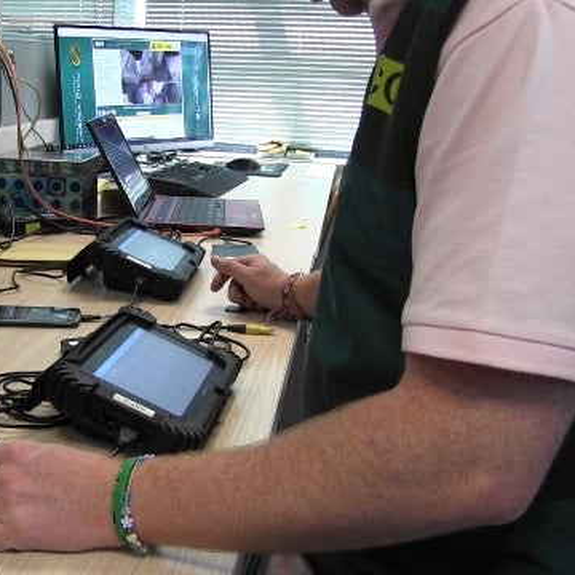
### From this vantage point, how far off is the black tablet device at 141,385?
148.1 centimeters.

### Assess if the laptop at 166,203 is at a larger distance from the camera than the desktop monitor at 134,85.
No.

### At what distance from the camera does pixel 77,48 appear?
297.7 centimeters.

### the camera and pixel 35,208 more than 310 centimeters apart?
No.

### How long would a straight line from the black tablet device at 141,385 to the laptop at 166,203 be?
123.5 centimeters.

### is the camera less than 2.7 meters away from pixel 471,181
Yes.

